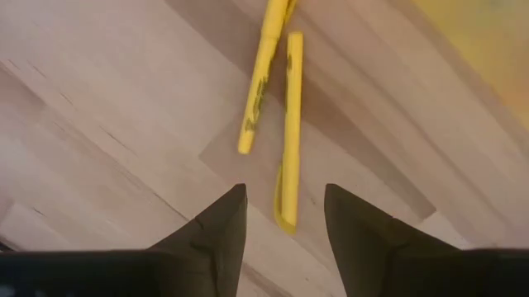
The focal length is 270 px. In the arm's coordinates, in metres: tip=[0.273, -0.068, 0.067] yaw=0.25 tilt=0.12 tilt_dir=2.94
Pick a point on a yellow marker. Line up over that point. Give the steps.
Yellow marker: pixel (285, 199)
Where the gripper would land: (289, 144)
Offset right in the picture ≈ -0.002 m
Offset up in the picture ≈ -0.040 m
Picture right, in the arm's axes = (cos(yaw), sin(yaw)) = (cos(0.25), sin(0.25)) = (0.969, 0.247)
Picture up, in the arm's axes = (-sin(yaw), cos(yaw)) = (-0.247, 0.969)
Move = offset right × picture right + offset up × picture up = -0.002 × (0.969, 0.247) + (-0.040) × (-0.247, 0.969) = (0.008, -0.039) m
New position = tip + move = (0.273, -0.068) + (0.008, -0.039) = (0.281, -0.107) m
Length of the move = √(0.008² + (-0.039)²) = 0.040 m
Already lined up (within 0.02 m)? 0.040 ≥ 0.02, so no
